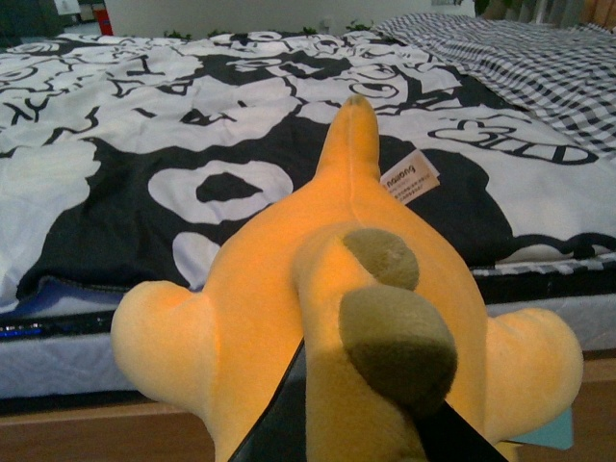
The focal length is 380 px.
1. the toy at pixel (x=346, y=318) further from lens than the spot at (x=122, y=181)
no
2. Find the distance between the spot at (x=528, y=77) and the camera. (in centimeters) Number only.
53.3
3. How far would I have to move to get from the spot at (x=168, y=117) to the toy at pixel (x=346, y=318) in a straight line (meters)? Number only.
0.499
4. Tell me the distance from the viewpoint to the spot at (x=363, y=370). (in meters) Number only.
0.058
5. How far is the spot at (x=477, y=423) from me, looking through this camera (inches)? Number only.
4.6
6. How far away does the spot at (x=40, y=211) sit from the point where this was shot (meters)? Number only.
0.275
